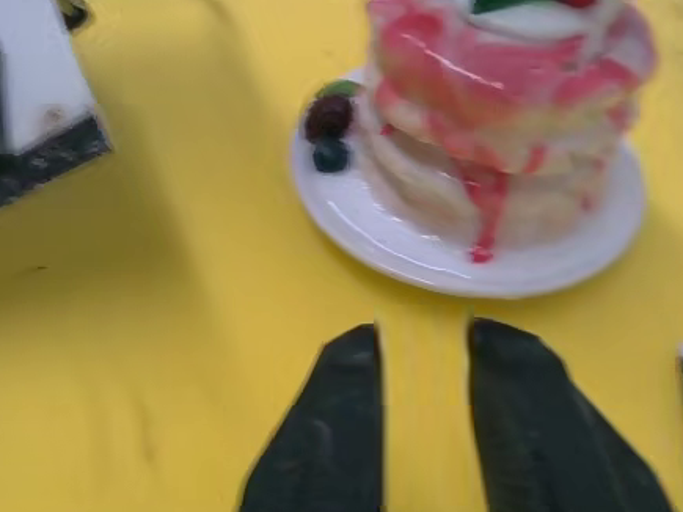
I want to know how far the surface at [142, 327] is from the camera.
7.0 inches
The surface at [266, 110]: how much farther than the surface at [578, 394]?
6.8 inches
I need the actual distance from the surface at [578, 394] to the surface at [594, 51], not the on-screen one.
4.3 inches
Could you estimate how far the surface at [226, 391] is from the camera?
6.5 inches
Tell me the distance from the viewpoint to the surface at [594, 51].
6.0 inches
